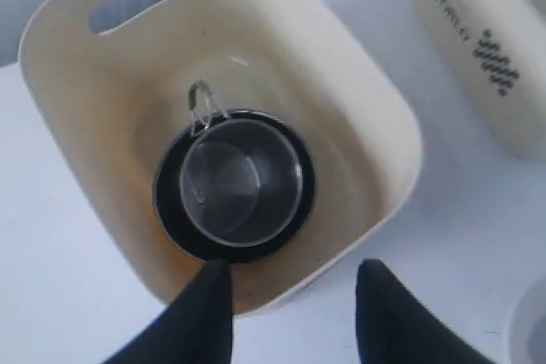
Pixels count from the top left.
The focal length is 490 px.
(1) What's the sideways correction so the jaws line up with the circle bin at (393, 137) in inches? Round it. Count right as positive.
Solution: +3
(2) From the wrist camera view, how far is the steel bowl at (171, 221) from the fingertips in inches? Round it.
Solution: 11
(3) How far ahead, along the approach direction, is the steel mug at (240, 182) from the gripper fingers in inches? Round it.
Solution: 11
